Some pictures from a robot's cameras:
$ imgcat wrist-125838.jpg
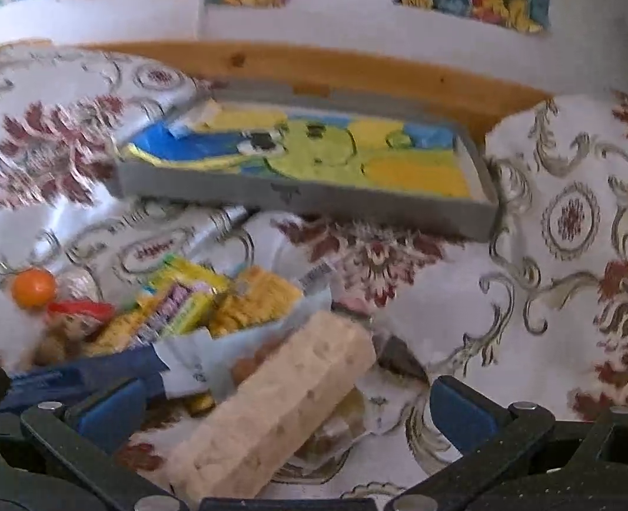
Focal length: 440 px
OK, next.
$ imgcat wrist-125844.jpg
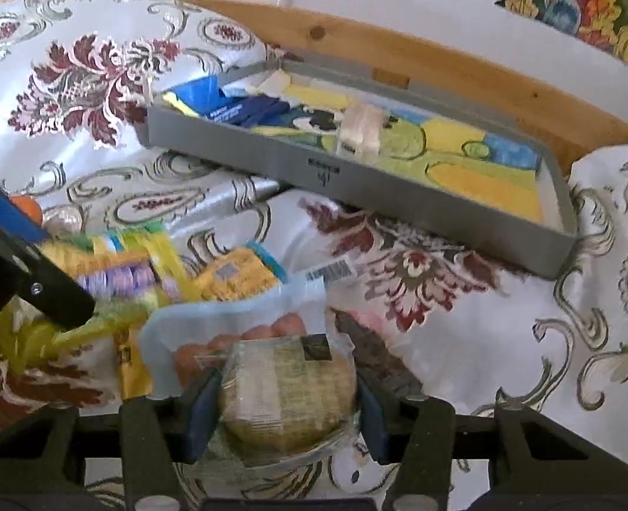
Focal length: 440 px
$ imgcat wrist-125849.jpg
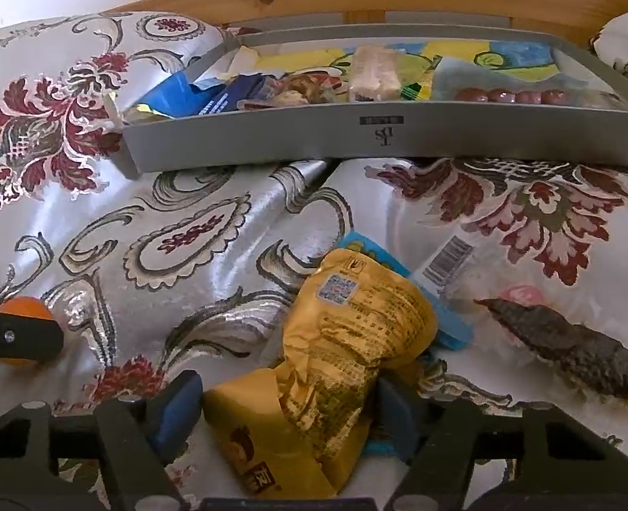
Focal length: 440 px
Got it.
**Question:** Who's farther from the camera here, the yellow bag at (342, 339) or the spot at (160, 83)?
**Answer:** the spot at (160, 83)

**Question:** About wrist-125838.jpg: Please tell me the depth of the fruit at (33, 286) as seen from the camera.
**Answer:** 287 millimeters

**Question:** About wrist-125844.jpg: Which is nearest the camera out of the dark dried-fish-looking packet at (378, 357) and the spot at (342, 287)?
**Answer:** the dark dried-fish-looking packet at (378, 357)

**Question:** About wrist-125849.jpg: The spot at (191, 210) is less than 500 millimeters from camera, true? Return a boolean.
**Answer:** true

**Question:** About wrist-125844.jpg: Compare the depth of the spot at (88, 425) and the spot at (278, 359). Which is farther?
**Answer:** the spot at (278, 359)

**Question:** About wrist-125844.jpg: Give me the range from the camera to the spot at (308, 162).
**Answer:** 307 millimeters

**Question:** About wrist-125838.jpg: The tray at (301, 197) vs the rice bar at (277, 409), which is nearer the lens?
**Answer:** the rice bar

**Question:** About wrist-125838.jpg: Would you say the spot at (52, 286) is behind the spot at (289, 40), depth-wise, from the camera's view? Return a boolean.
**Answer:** false

